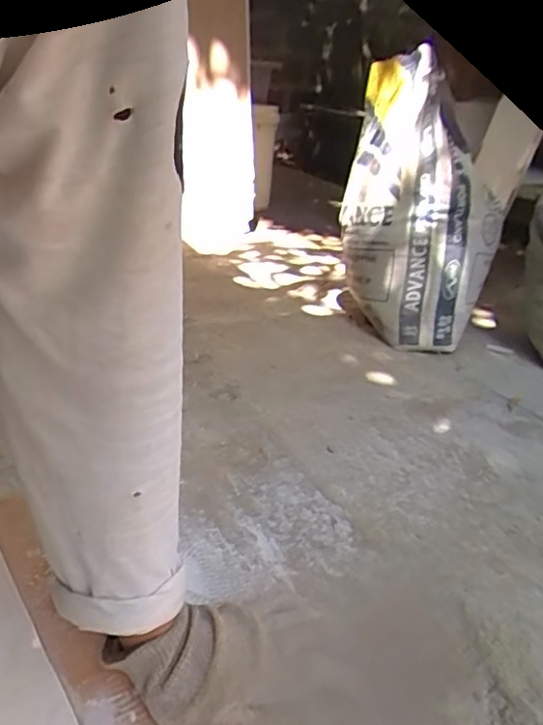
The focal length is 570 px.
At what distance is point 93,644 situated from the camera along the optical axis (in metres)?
0.44

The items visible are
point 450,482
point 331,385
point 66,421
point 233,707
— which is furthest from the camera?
point 331,385

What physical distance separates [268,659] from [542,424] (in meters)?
0.58

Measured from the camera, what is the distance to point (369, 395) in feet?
2.86

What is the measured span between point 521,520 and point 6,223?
58.4 cm

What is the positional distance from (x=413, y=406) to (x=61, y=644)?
57.1 centimetres

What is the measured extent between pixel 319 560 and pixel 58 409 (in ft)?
1.16

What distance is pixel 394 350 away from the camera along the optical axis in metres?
1.03

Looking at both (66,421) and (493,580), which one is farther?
(493,580)

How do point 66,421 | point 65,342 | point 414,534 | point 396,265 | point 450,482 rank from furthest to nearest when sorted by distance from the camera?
point 396,265 → point 450,482 → point 414,534 → point 66,421 → point 65,342

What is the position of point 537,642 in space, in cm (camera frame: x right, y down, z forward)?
(21.4, 22.5, 46.2)

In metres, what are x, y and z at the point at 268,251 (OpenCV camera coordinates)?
(-0.010, -0.315, 1.638)

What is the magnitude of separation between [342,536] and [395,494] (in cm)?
9.8

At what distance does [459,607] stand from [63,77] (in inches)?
19.49

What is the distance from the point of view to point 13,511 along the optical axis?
1.883 feet

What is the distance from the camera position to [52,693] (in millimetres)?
387

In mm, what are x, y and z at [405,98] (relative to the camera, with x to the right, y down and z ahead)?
(228, -451, 980)

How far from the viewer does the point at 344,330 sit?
111.7 centimetres

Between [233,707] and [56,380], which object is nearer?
[56,380]

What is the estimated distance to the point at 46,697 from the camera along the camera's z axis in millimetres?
385

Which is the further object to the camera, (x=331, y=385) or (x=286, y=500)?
(x=331, y=385)

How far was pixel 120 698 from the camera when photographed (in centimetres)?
40.3

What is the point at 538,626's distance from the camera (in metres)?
0.48
